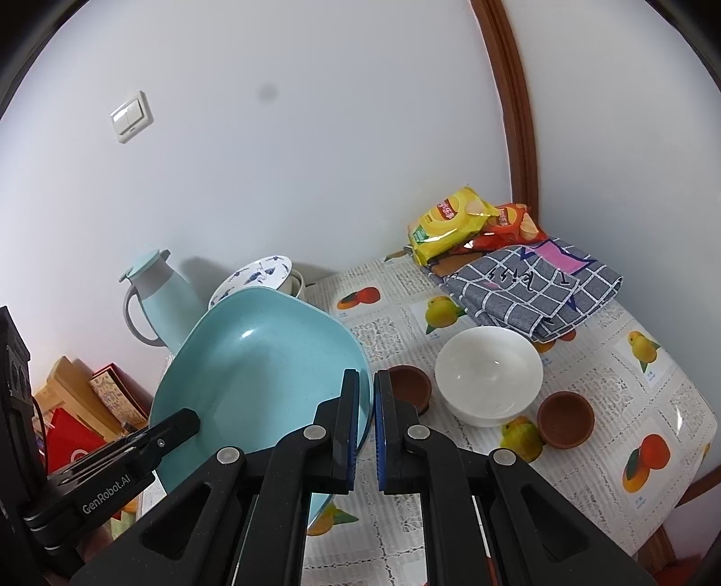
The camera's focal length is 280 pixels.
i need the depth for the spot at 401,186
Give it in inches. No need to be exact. 22in
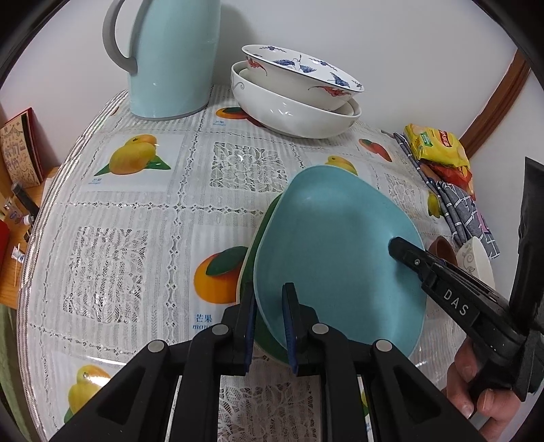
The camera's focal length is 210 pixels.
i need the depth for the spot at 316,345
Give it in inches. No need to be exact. 3in
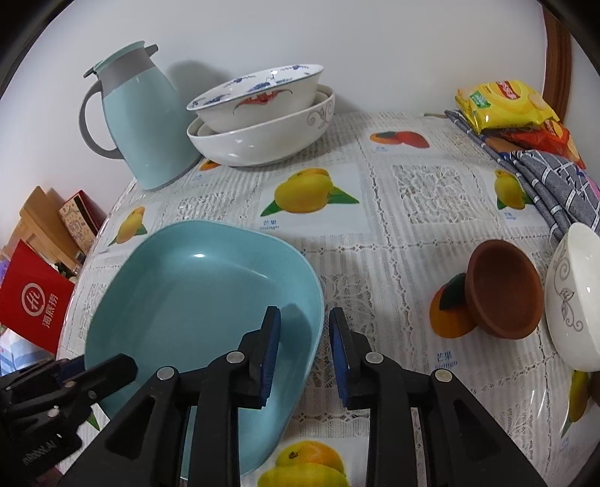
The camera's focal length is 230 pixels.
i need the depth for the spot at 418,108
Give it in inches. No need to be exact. 13in
